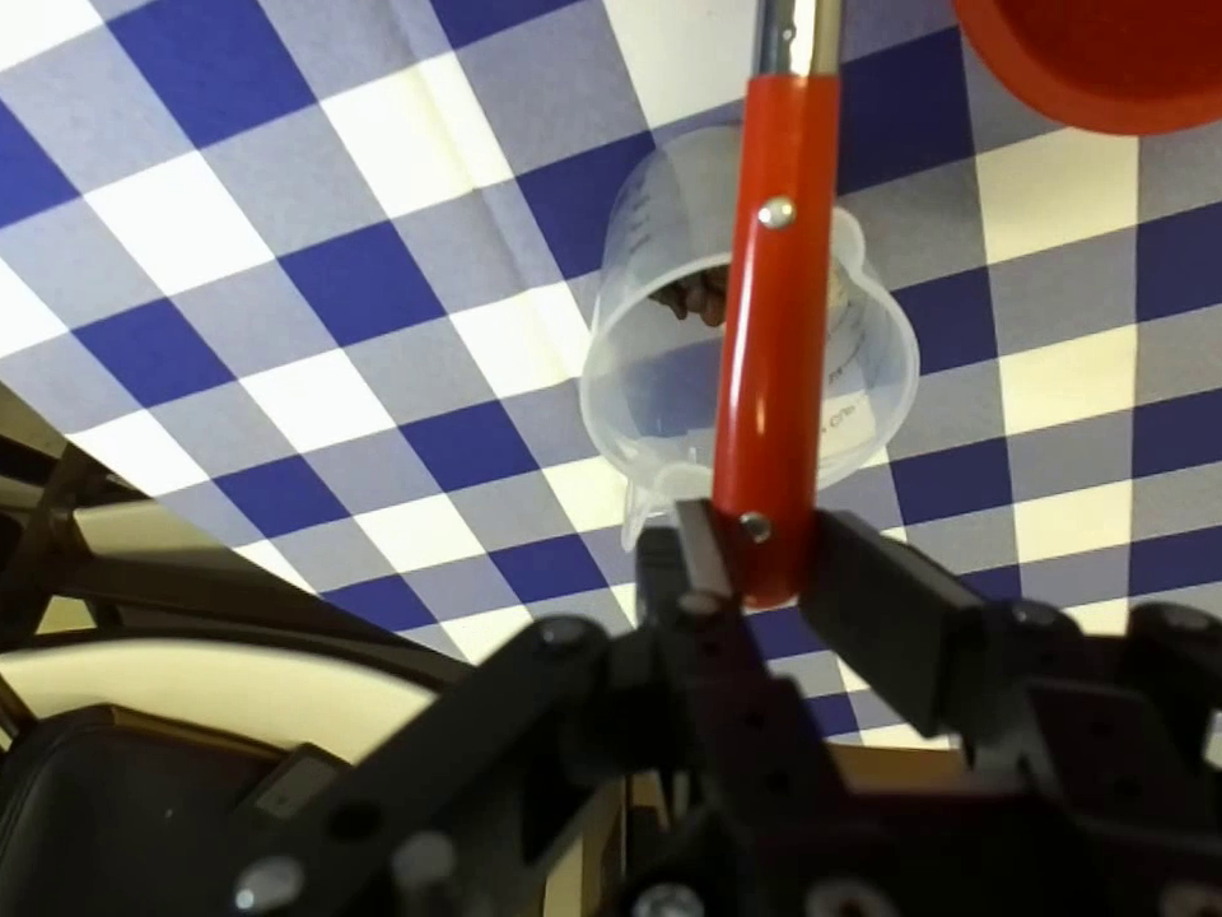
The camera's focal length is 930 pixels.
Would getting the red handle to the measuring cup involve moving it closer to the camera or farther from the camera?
farther
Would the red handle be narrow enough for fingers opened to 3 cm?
yes
